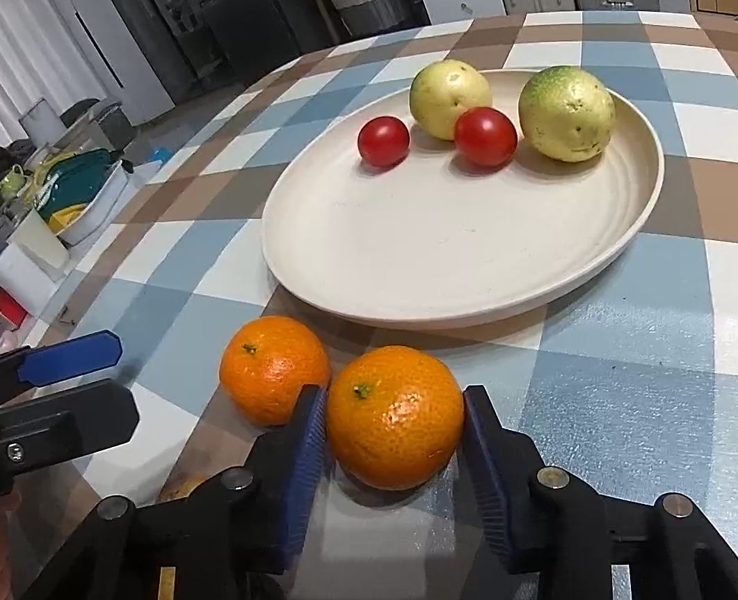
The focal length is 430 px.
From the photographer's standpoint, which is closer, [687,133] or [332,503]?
[332,503]

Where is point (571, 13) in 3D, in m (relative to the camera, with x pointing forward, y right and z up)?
(0.358, 0.221, 0.320)

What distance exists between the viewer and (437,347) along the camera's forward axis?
0.511 feet

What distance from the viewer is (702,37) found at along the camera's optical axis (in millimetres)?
247

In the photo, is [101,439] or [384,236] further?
[384,236]

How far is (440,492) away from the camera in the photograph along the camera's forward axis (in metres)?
0.120

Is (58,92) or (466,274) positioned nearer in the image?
(466,274)

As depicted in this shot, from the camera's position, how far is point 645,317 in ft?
0.420

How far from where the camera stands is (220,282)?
0.241m

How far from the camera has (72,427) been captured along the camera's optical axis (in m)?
0.088

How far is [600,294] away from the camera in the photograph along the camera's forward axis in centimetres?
14.2

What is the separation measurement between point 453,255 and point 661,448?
0.115 meters

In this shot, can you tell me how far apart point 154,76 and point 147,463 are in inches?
135.69

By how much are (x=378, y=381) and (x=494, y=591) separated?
0.069 metres

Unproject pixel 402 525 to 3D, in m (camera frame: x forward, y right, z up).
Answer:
(0.118, 0.009, -0.069)

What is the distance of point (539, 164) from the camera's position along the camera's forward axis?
19.6 centimetres

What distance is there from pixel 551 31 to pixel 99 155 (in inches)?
33.22

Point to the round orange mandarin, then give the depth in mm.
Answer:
[395, 416], 102 mm
